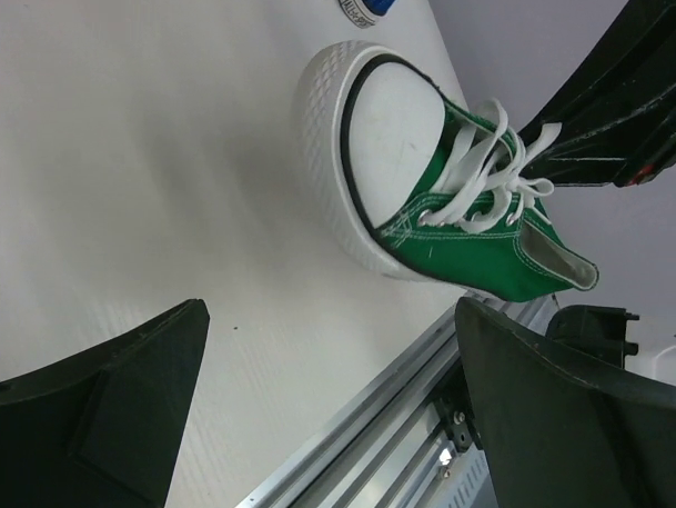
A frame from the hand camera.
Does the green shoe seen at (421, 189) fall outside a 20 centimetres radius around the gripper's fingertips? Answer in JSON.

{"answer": false}

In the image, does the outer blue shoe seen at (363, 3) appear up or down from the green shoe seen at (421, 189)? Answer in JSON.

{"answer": "up"}

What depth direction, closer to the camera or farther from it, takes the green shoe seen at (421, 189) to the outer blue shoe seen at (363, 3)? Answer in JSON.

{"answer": "farther"}

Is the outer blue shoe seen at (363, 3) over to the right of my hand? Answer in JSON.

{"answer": true}

